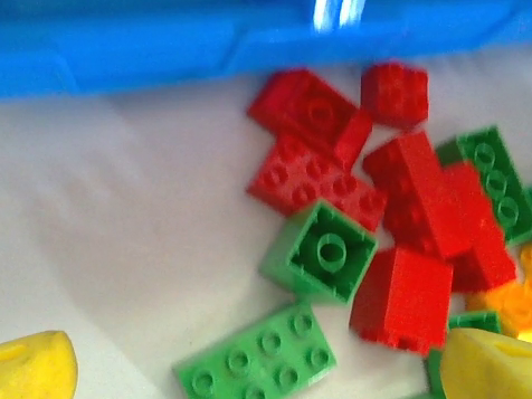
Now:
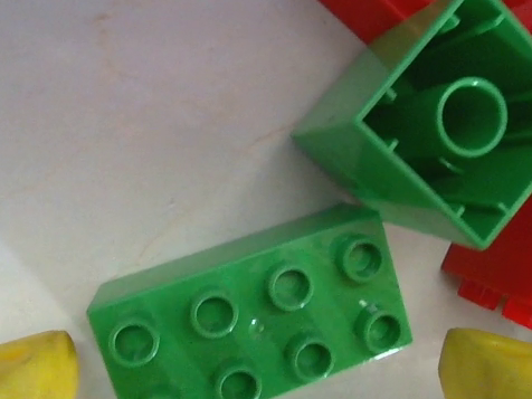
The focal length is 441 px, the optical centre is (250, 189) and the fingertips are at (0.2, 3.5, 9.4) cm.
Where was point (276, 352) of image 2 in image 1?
[271, 378]
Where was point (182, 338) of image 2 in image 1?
[226, 377]
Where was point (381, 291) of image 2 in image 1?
[315, 338]
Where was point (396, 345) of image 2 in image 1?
[327, 364]
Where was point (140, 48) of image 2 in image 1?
[176, 239]
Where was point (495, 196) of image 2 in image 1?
[349, 281]
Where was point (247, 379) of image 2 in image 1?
[259, 395]
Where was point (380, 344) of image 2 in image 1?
[319, 365]
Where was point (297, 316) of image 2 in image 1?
[278, 357]
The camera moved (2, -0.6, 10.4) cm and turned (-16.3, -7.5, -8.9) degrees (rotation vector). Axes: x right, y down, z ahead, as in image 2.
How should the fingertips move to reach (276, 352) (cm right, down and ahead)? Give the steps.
In image 1: (271, 378)
Lens distortion: small
Corrected for the turn = (271, 378) rotated by (16.3, 7.5, 8.9) degrees = (307, 249)
Shift in y = 249 - 352 = -103 px
Pixels from centre = 249 - 189 = 60 px
Depth = (focal length * move down - pixels from centre * move ahead) / shift = (441 * (-0.6) - 60 * 10.4) / (-103) = (-264.6 - 624) / (-103) = -888.6 / (-103) = 8.6 cm
Right of the camera = (x - centre x) * depth / focal length = (276 - 250) * 8.6 / 441 = 0.5 cm
Down from the camera = (y - centre y) * depth / focal length = (352 - 189) * 8.6 / 441 = 3.2 cm
From the fingertips = (right, down, depth) - fingertips = (0.5, 3.2, 8.6) - (0.2, 3.5, 9.4) = (0.3, -0.3, -0.8) cm
Would closing now pinch that exact spot? yes
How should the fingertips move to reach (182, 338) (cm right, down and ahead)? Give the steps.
In image 1: (226, 377)
Lens distortion: small
Corrected for the turn = (226, 377) rotated by (16.3, 7.5, 8.9) degrees = (266, 241)
Shift in y = 241 - 338 = -97 px
Pixels from centre = 241 - 189 = 52 px
Depth = (focal length * move down - pixels from centre * move ahead) / shift = (441 * (-0.6) - 52 * 10.4) / (-97) = (-264.6 - 540.8) / (-97) = -805.4 / (-97) = 8.3 cm
Right of the camera = (x - centre x) * depth / focal length = (182 - 250) * 8.3 / 441 = -1.3 cm
Down from the camera = (y - centre y) * depth / focal length = (338 - 189) * 8.3 / 441 = 2.8 cm
From the fingertips = (right, down, depth) - fingertips = (-1.3, 2.8, 8.3) - (0.2, 3.5, 9.4) = (-1.5, -0.7, -1.1) cm
Would closing now pinch that exact spot? maybe
